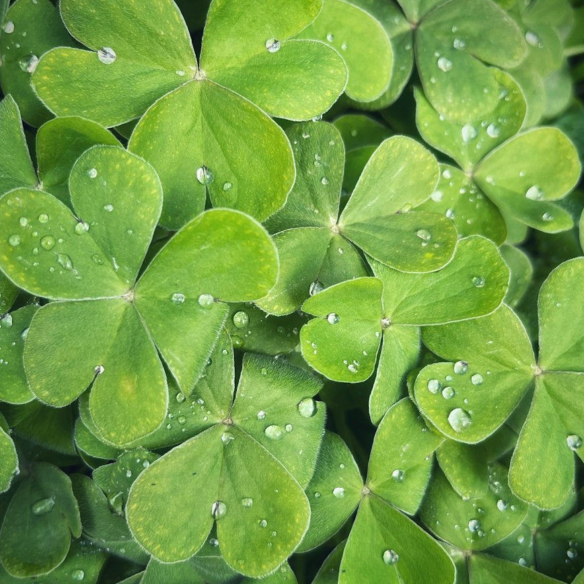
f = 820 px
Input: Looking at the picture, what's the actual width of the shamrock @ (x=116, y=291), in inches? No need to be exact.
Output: around 1 inch
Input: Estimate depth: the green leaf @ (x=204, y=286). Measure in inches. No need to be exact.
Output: around 3 inches
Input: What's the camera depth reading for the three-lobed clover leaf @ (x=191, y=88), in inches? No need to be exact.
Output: around 4 inches
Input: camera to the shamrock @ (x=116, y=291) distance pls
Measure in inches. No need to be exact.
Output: around 3 inches
